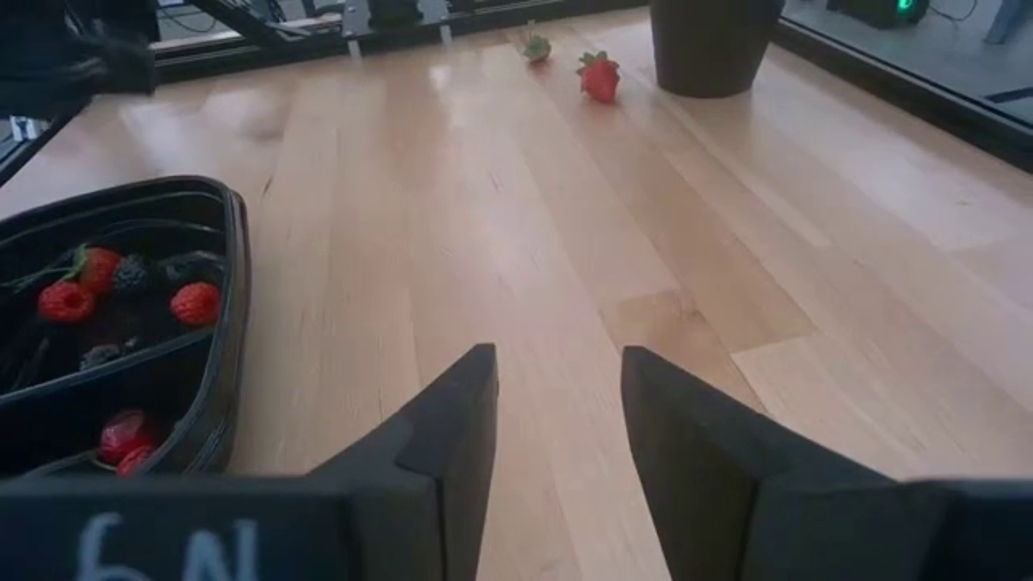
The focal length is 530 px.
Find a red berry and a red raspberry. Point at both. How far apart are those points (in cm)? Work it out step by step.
Red berry: at (66, 299), depth ~ 28.0 cm
Red raspberry: at (102, 259), depth ~ 29.3 cm
Offset in the image plane ~ 2.4 cm
Depth offset = 29.3 - 28.0 = 1.3 cm
Straight-line distance = sqrt(offset in the image plane**2 + depth offset**2) = sqrt(2.4**2 + 1.3**2) = 2.7 cm
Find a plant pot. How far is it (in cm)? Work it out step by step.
Location: (712, 34)
Edges: (654, 49), (764, 49)
Size in pixels = 764 - 654 = 110 px
True size ~ 8.5 cm
Distance from the camera = focal length * true size / size in pixels = 530 * 8.5 / 110 = 41.0 cm
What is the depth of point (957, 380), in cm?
21.6
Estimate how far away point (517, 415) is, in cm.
22.3
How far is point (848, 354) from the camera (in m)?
0.230
